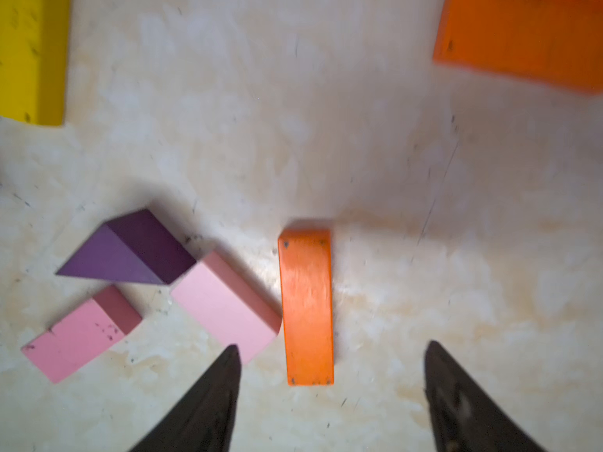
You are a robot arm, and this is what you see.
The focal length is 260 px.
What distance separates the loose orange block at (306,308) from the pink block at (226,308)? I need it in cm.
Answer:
Approximately 4.6 cm
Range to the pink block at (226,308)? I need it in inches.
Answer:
Approximately 6.0 in
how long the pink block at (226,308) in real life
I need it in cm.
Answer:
Approximately 6.0 cm
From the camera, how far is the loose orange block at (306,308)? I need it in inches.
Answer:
Approximately 6.0 in
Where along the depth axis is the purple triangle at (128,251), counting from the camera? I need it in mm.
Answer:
Approximately 130 mm
